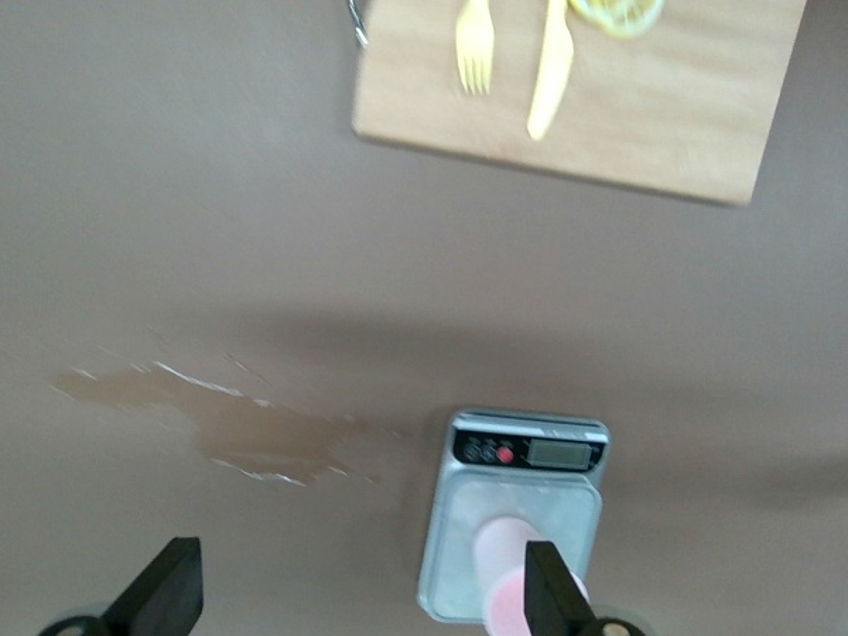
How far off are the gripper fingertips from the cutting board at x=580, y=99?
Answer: About 38.0 cm
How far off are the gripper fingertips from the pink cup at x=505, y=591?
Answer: About 27.3 cm
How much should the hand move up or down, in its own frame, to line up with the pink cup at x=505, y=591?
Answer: Down 13.6 cm
